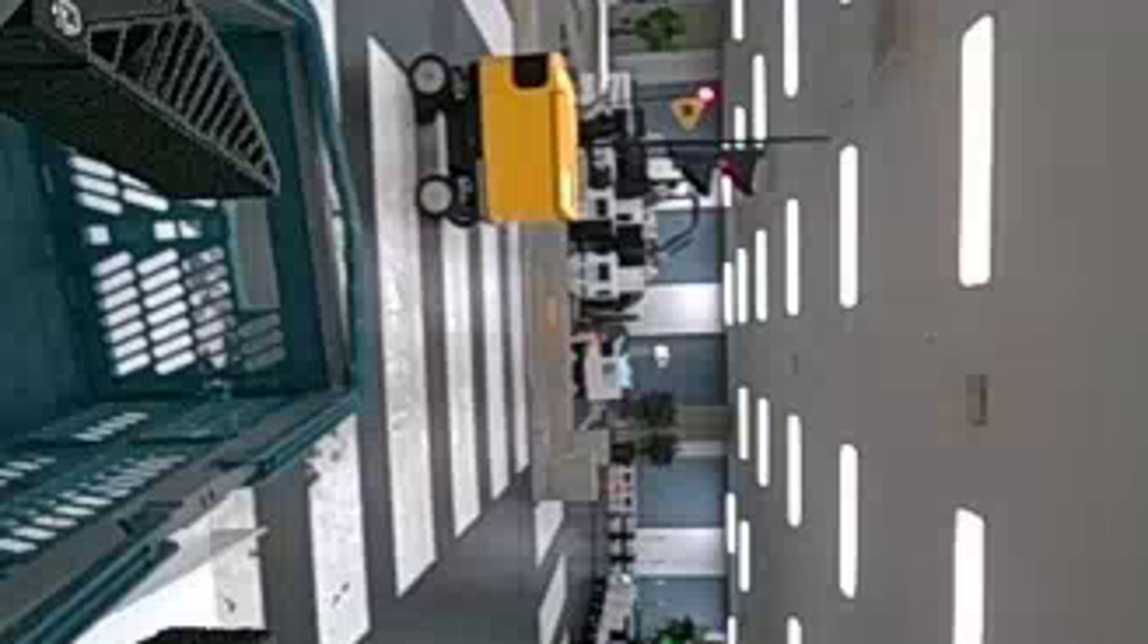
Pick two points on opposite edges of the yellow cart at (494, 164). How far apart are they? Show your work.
True size: about 70.9 cm
Edge pixels: (491, 58), (497, 223)
Size in pixels = sqrt((497 - 491)^2 + (223 - 58)^2) = 165 px
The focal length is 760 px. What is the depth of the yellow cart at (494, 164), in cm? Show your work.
Distance from the camera = focal length * true size / size in pixels = 760 * 70.9 / 165 = 326.6 cm
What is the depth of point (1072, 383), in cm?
293.7
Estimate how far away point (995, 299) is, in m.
3.562
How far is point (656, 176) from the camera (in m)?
11.385
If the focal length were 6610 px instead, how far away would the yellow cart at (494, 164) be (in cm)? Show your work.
Distance from the camera = focal length * true size / size in pixels = 6610 * 70.9 / 165 = 2840.3 cm
